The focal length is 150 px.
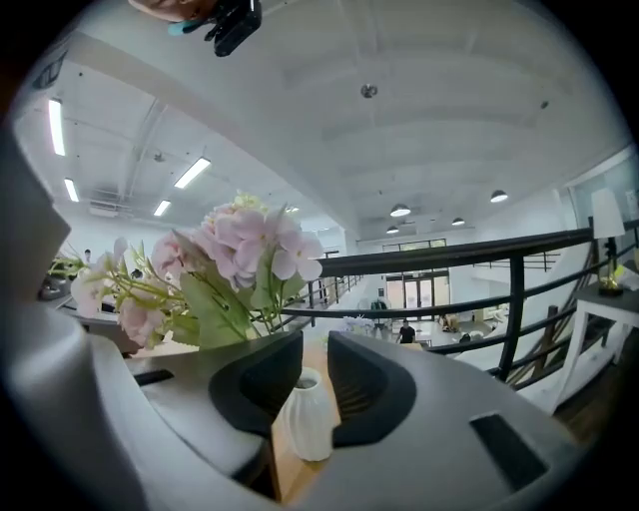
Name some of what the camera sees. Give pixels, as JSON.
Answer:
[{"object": "pink flowers", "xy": [235, 250]}, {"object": "small white vase", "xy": [308, 420]}]

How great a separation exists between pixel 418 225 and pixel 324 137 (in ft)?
14.605

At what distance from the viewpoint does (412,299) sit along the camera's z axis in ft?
17.512

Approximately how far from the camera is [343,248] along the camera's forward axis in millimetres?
5093

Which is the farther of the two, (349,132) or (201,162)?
(349,132)

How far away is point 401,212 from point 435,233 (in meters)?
2.723

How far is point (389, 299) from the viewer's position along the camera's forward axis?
5809mm

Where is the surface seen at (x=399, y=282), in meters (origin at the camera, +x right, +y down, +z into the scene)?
(3.290, 1.125, 5.751)

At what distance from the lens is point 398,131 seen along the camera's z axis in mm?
2330

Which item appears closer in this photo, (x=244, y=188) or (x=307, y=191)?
(x=307, y=191)

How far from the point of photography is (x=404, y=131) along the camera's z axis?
230.6 centimetres

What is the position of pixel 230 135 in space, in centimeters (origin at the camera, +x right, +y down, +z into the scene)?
(-75.3, -101.1, 95.2)

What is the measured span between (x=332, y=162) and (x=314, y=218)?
240.5 cm

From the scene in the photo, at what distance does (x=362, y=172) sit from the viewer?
3719 millimetres

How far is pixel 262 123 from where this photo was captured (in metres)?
1.104

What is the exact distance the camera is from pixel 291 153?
160.2 centimetres

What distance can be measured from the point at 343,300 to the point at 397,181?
3.867 meters

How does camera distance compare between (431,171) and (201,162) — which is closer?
(201,162)
